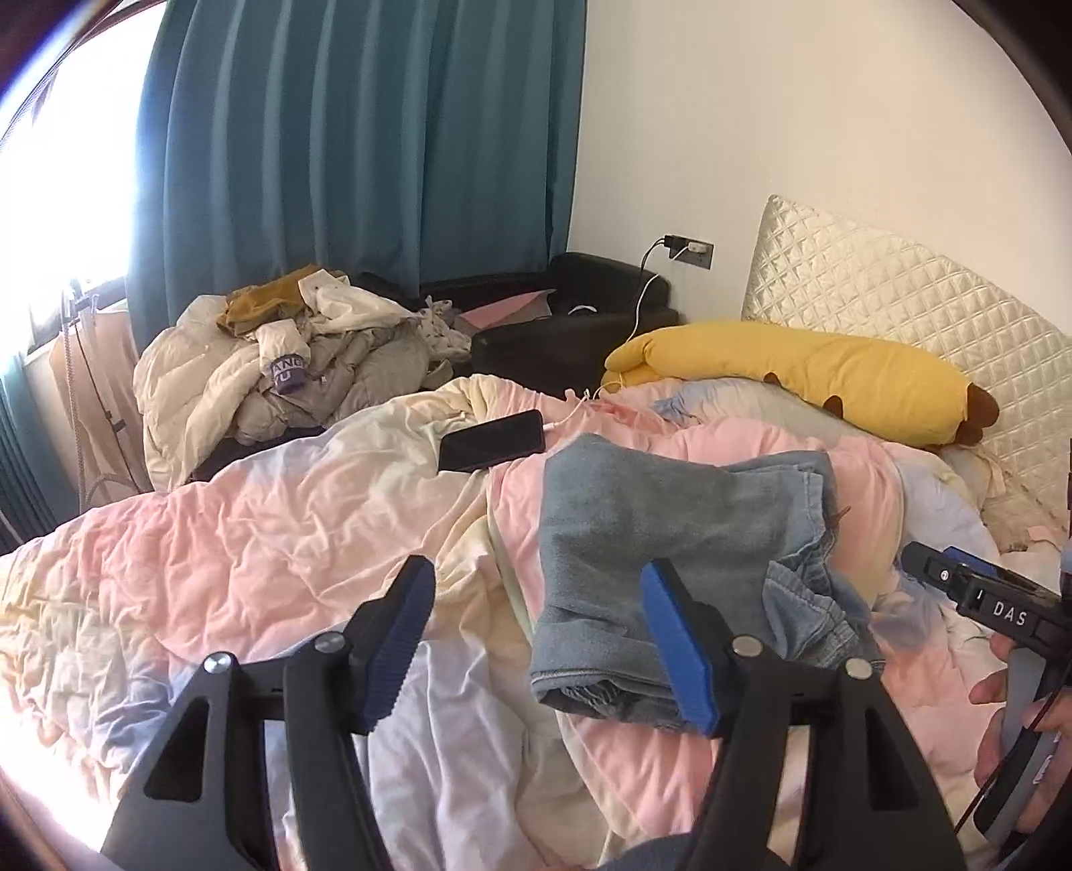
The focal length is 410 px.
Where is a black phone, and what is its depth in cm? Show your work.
Pixel: (493, 443)
Edge pixels: (438, 460), (543, 428)
Apparent size = sqrt((543 - 438)^2 + (460 - 428)^2) = 110 px
Physical size: about 15.1 cm
Depth = focal length * physical size / apparent size = 410 * 15.1 / 110 = 56.3 cm
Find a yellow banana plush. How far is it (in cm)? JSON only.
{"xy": [805, 382], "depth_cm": 63.8}
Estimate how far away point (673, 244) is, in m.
1.16
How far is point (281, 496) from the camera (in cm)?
43.7
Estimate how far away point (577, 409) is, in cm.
58.3
